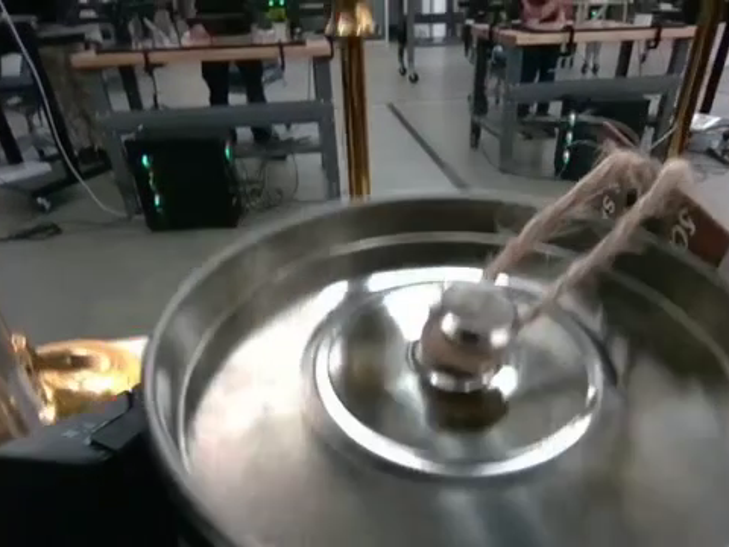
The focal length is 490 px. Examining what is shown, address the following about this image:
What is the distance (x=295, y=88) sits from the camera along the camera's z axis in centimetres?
340.3

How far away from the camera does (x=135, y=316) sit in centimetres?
207.4

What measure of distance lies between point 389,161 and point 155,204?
163.6cm

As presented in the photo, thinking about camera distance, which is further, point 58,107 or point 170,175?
point 58,107

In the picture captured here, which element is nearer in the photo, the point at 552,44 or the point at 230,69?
the point at 552,44

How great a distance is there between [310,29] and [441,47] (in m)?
3.636

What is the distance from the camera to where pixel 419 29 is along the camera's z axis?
593.5 centimetres

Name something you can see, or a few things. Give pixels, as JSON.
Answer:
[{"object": "squat silver holder", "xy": [473, 379]}]

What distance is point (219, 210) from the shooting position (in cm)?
271.2

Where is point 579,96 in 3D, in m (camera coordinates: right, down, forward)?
(1.336, -1.099, 2.961)

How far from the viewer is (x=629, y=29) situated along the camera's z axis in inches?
111.94

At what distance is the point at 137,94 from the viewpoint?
291.0 cm

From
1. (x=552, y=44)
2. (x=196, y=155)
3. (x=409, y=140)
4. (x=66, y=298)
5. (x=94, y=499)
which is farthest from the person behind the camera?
(x=409, y=140)

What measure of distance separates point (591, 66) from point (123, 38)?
318.8 cm

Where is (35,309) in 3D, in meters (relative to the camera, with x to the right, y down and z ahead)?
(-1.386, 0.152, 2.171)

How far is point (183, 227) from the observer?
9.062 ft

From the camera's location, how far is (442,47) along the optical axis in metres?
6.074

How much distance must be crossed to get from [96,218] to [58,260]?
49.2 cm
